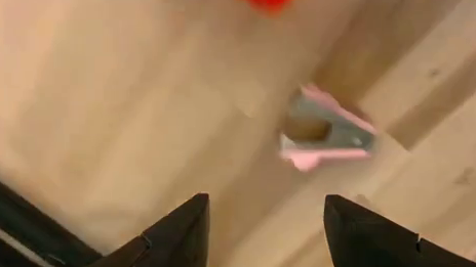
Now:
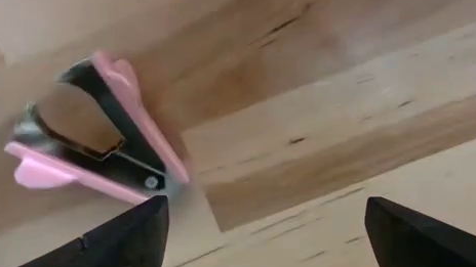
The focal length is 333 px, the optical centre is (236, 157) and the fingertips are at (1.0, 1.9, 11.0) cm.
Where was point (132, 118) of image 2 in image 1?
[334, 113]
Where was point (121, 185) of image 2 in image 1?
[341, 150]
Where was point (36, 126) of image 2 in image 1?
[288, 138]
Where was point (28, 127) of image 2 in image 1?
[285, 142]
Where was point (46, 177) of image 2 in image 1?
[306, 162]
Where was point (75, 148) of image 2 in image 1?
[310, 142]
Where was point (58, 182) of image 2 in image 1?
[313, 162]
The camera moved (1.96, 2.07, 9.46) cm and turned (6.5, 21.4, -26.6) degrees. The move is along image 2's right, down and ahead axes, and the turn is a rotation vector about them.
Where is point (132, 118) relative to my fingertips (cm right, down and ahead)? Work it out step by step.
Match in image 1: (334, 113)
Lens distortion: small
Corrected for the turn = (334, 113) rotated by (-6.5, -21.4, 26.6) degrees = (211, 170)
Parallax in x = 211 - 132 = 79 px
Pixels from centre = 211 - 236 = -25 px
Depth = (focal length * move right - pixels from centre * move ahead) / parallax = (333 * 1.96 - (-25) * 9.46) / 79 = (652.68 - (-236.5)) / 79 = 889.18 / 79 = 11.3 cm
Right of the camera = (x - centre x) * depth / focal length = (132 - 236) * 11.3 / 333 = -3.5 cm
Down from the camera = (y - centre y) * depth / focal length = (118 - 157) * 11.3 / 333 = -1.3 cm
Offset = (right, down, depth) - fingertips = (-3.5, -1.3, 11.3) - (1.0, 1.9, 11.0) = (-4.5, -3.2, 0.3) cm
Between the fingers? no
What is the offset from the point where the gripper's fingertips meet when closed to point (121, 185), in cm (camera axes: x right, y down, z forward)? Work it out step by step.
Match in image 1: (341, 150)
Lens distortion: small
Corrected for the turn = (341, 150) rotated by (-6.5, -21.4, 26.6) degrees = (202, 205)
Parallax in x = 202 - 121 = 81 px
Pixels from centre = 202 - 236 = -34 px
Depth = (focal length * move right - pixels from centre * move ahead) / parallax = (333 * 1.96 - (-34) * 9.46) / 81 = (652.68 - (-321.64)) / 81 = 974.32 / 81 = 12.0 cm
Right of the camera = (x - centre x) * depth / focal length = (121 - 236) * 12.0 / 333 = -4.1 cm
Down from the camera = (y - centre y) * depth / focal length = (185 - 157) * 12.0 / 333 = 1.0 cm
Offset = (right, down, depth) - fingertips = (-4.1, 1.0, 12.0) - (1.0, 1.9, 11.0) = (-5.1, -0.9, 1.0) cm
Between the fingers? no
